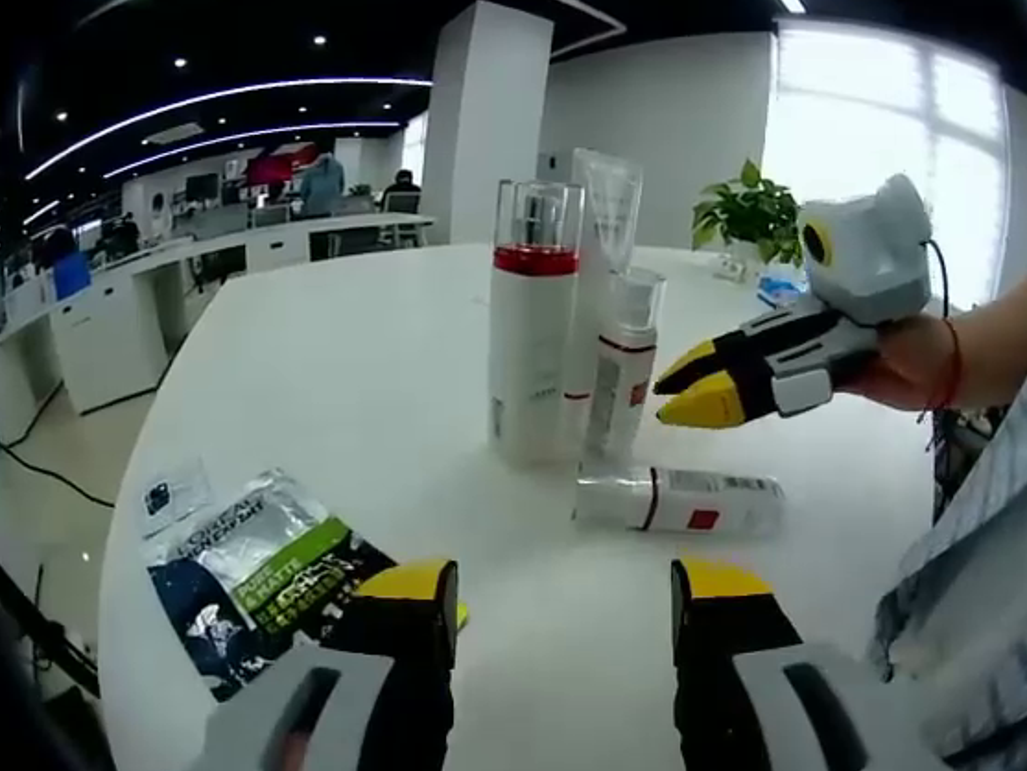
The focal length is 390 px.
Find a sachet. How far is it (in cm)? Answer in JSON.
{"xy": [255, 572], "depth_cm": 12.9}
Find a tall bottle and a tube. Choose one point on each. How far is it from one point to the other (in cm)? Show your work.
Tall bottle: pixel (531, 351), depth ≈ 20.5 cm
Tube: pixel (600, 268), depth ≈ 22.1 cm
Gap across the image ≈ 6.3 cm
Depth gap = 22.1 - 20.5 = 1.6 cm
Distance = sqrt(gap across the image^2 + depth gap^2) = sqrt(6.3^2 + 1.6^2) = 6.5 cm
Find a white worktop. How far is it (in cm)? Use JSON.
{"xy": [319, 379], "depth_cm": 30.1}
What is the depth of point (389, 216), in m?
2.56
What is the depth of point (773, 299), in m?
0.76
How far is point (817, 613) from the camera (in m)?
0.14
